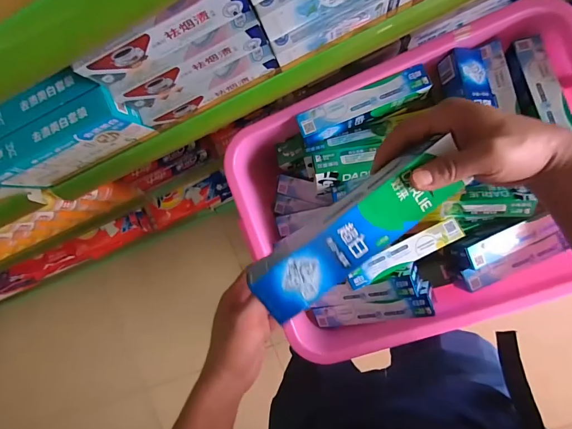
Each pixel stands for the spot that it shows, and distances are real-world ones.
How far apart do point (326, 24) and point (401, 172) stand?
259 mm

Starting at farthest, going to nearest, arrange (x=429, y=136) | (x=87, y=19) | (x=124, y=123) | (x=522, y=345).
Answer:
(x=522, y=345) → (x=124, y=123) → (x=429, y=136) → (x=87, y=19)

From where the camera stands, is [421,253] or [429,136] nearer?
[429,136]

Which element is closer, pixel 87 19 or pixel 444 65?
pixel 87 19

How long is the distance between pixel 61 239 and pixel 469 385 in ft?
3.340

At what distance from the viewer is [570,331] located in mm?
430

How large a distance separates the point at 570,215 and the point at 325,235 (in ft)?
0.639

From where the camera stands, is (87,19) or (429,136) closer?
(87,19)

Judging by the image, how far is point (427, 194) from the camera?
272mm

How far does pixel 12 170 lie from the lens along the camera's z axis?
43.3cm

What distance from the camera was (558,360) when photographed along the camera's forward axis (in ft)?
1.437

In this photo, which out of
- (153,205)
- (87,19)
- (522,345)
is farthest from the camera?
(153,205)

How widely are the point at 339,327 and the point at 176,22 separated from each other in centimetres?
52.4

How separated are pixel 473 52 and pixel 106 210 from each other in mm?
864

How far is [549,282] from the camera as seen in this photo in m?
0.484

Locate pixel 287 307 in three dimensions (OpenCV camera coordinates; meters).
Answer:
(0.001, 0.075, 0.272)

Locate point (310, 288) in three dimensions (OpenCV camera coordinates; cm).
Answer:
(2.0, 6.0, 27.2)

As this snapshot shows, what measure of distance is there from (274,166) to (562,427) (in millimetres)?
558

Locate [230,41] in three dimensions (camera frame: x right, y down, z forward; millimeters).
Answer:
(-66, -204, 396)

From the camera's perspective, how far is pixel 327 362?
516mm

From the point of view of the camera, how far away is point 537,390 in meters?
0.453

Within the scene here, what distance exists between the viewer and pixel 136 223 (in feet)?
3.745

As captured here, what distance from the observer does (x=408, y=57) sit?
0.498 m
